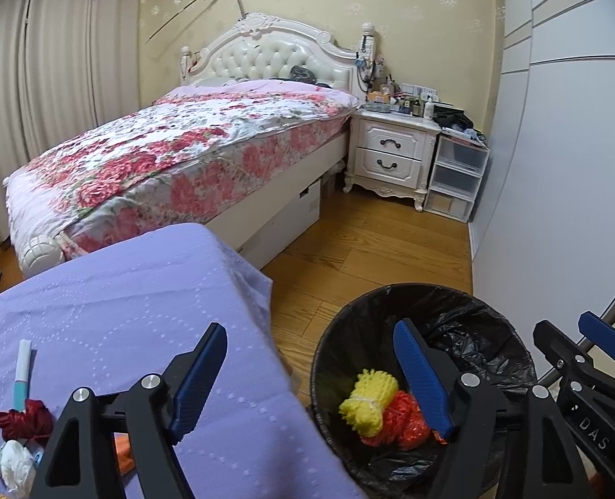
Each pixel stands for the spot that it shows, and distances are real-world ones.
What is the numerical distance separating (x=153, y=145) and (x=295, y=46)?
5.365 feet

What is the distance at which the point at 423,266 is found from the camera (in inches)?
47.26

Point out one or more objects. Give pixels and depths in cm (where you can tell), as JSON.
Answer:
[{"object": "floral cover", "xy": [183, 151], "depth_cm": 59.6}, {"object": "teal-and-white tube", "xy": [23, 374]}, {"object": "black-lined trash bin", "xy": [495, 317], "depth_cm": 28.0}, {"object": "purple-covered table", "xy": [121, 309], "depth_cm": 19.6}, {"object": "yellow foam net", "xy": [370, 398]}, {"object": "white crumpled tissue", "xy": [15, 465]}]

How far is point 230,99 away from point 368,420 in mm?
1699

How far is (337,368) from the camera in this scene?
27.3 centimetres

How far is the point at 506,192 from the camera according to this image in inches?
34.69

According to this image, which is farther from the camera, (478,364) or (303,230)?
(303,230)

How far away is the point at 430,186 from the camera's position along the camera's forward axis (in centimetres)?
151.2

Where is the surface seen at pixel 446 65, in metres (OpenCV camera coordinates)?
(0.939, -1.264, 1.335)

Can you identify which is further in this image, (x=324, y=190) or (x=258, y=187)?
(x=324, y=190)

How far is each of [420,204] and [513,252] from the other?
35.99 inches

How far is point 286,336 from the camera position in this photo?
0.909 metres

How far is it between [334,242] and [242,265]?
101.7 cm

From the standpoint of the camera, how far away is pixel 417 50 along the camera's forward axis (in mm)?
1362

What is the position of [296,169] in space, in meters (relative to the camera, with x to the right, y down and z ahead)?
(-0.046, -0.342, 1.112)

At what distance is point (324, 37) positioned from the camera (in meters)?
1.495

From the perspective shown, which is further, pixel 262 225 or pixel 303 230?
pixel 303 230

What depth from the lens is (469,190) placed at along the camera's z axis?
4.665ft
